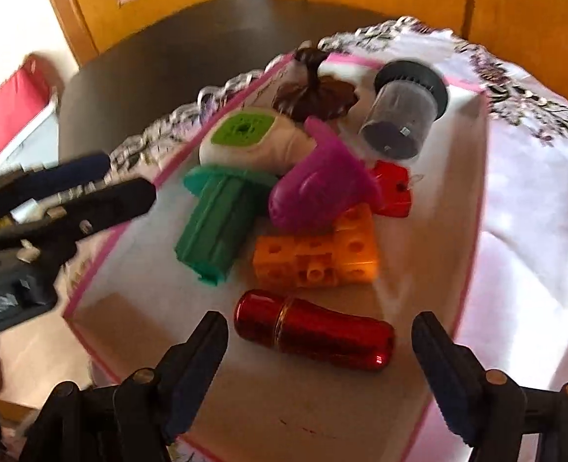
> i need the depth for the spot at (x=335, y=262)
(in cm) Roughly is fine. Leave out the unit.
14
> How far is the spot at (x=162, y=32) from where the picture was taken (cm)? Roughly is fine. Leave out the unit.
55
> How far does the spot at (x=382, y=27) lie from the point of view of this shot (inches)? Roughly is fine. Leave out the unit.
13
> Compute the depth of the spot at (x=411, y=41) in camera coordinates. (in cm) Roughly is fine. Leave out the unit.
30
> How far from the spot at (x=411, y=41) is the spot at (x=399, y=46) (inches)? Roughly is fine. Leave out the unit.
1
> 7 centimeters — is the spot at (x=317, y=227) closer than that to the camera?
no
